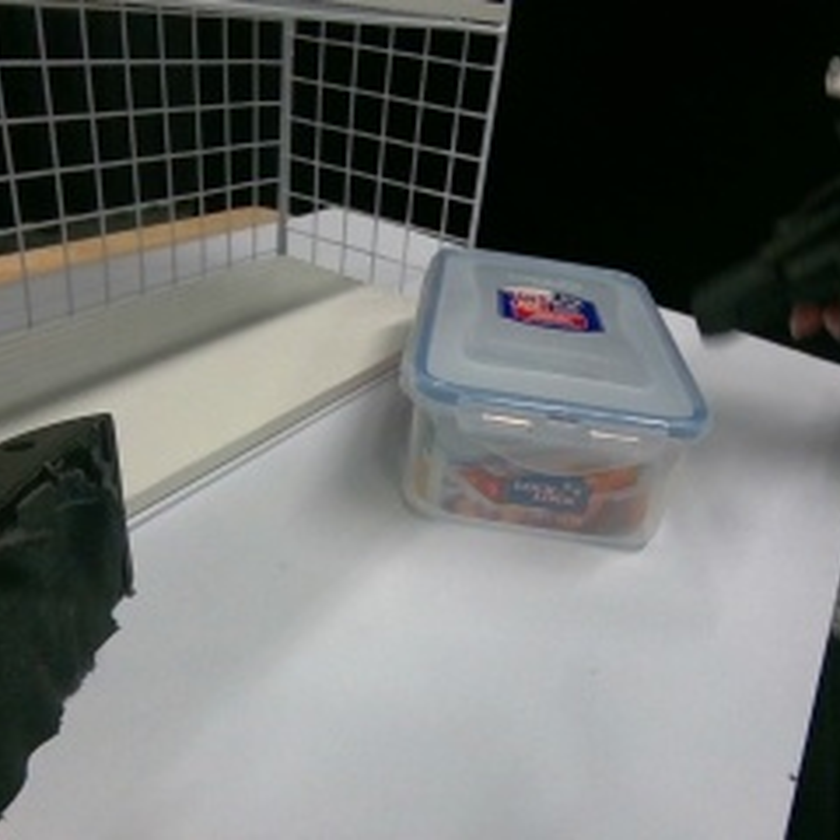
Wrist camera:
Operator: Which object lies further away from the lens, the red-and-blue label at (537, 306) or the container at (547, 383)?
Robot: red-and-blue label
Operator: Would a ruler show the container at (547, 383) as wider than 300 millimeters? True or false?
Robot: False
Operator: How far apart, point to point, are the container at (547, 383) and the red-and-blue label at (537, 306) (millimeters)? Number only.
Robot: 79
